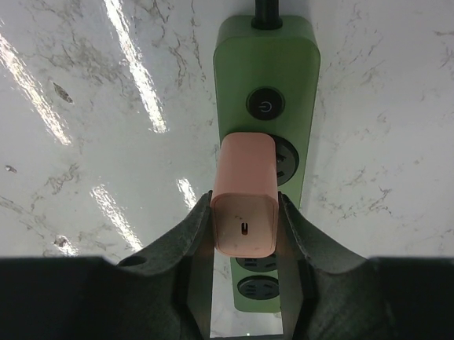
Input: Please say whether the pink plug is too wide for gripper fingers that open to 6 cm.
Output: No
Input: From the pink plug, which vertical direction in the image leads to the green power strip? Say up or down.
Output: up
